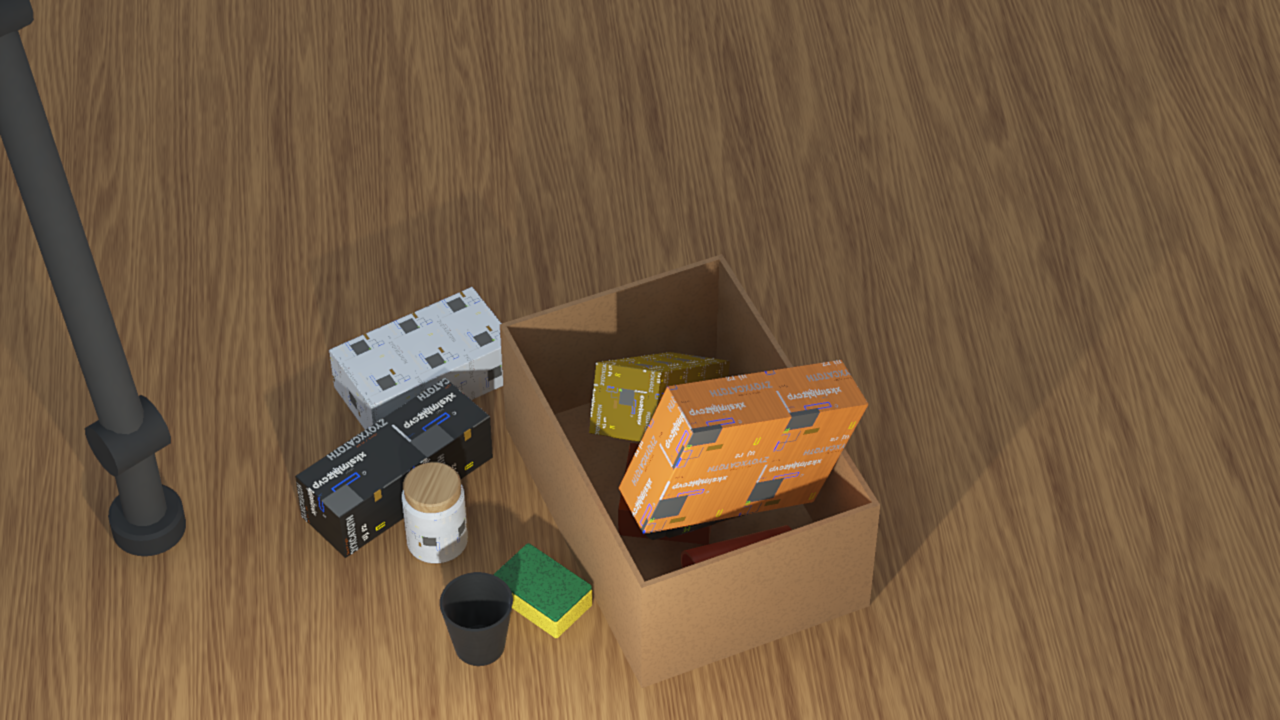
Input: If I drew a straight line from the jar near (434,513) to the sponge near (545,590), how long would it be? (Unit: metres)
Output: 0.14 metres
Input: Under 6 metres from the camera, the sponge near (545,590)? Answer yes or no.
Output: yes
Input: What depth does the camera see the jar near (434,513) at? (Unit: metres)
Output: 2.70 metres
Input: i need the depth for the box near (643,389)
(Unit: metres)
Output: 2.68 metres
